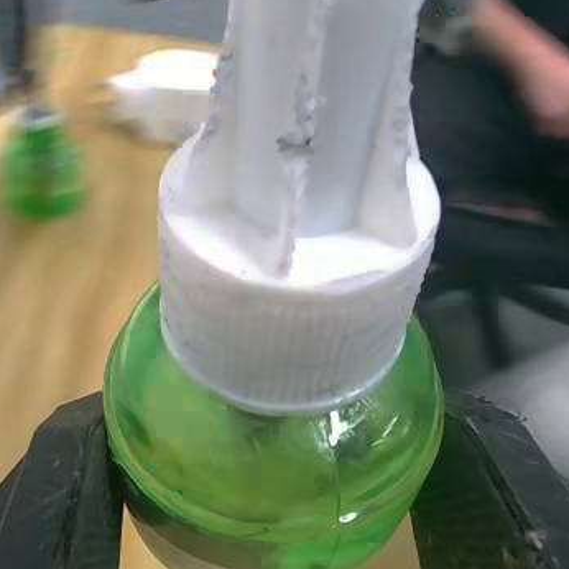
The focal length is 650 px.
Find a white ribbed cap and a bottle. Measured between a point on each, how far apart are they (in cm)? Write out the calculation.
White ribbed cap: pixel (298, 219), depth ~ 5.5 cm
Bottle: pixel (272, 395), depth ~ 6.2 cm
Offset across the image ~ 1.5 cm
Depth offset = 6.2 - 5.5 = 0.7 cm
Total distance = sqrt(offset across the image**2 + depth offset**2) = sqrt(1.5**2 + 0.7**2) = 1.7 cm
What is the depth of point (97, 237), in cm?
33.4
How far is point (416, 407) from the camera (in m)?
0.071
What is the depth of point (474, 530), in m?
0.070
